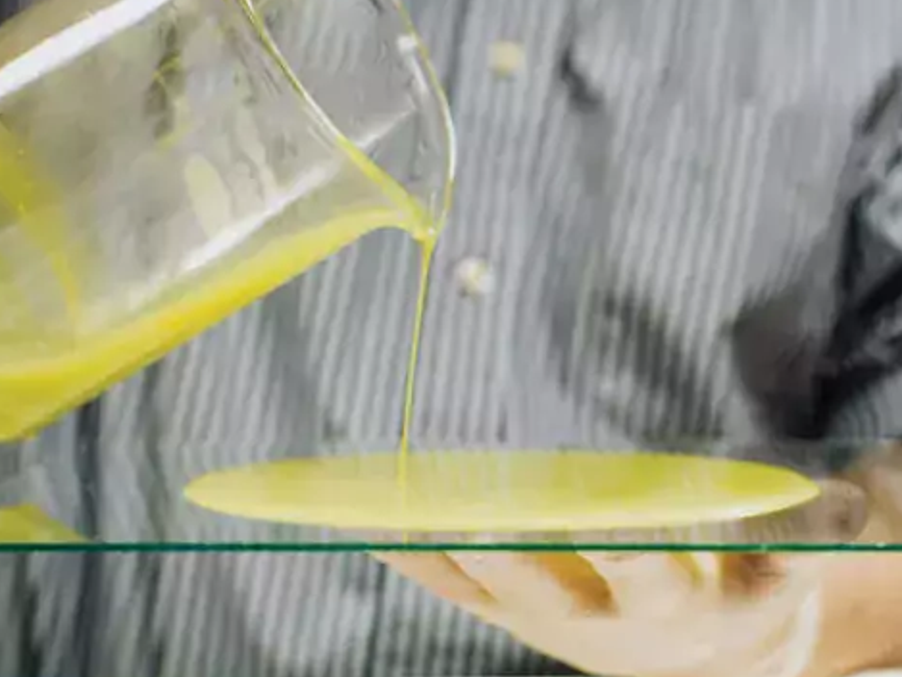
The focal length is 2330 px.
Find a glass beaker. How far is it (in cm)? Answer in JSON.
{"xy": [124, 177], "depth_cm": 61.6}
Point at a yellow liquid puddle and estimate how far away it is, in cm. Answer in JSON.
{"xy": [502, 493], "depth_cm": 64.9}
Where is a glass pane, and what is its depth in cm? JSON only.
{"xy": [562, 499], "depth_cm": 63.9}
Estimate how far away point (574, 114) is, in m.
0.81
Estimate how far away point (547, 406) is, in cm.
81.1
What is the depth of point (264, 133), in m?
0.61
